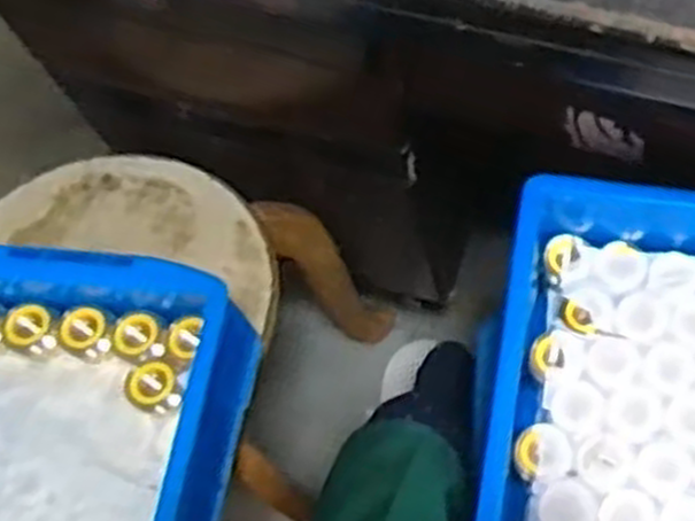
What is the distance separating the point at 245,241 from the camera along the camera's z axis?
2.638 feet

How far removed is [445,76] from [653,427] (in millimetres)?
399

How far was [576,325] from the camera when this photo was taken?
2.140 feet

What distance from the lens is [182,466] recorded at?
63.6 centimetres

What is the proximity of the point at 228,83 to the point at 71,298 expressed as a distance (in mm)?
267

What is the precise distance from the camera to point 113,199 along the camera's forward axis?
0.859 metres

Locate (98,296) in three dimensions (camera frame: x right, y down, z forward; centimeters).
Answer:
(-17.5, 2.9, 73.3)

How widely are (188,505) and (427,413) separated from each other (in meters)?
0.175

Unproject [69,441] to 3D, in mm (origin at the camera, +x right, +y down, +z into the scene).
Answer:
(-194, 135, 724)

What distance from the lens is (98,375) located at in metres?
0.740

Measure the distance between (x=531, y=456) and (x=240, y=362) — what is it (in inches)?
9.61

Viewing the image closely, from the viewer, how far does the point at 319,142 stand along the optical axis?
942 mm

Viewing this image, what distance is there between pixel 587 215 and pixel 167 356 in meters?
0.333

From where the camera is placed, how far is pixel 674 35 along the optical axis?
0.443 m

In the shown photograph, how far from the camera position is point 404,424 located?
664mm

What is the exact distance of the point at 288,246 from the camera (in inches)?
35.58

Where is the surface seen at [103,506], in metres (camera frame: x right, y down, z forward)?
(-0.166, 0.178, 0.698)

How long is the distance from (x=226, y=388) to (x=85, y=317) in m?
0.117
